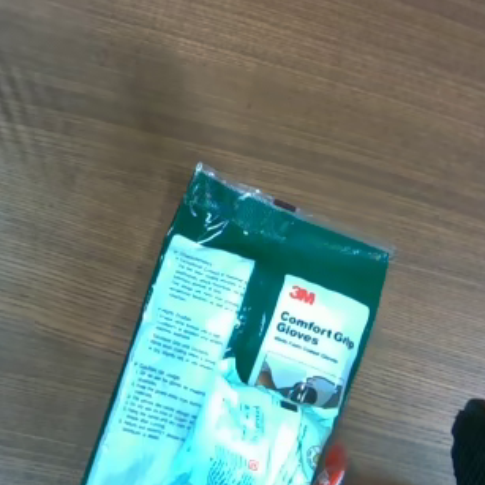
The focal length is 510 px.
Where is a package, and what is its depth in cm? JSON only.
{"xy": [261, 302], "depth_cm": 30.0}
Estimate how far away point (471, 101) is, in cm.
35.4
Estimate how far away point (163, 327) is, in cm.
29.1
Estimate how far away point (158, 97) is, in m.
0.324
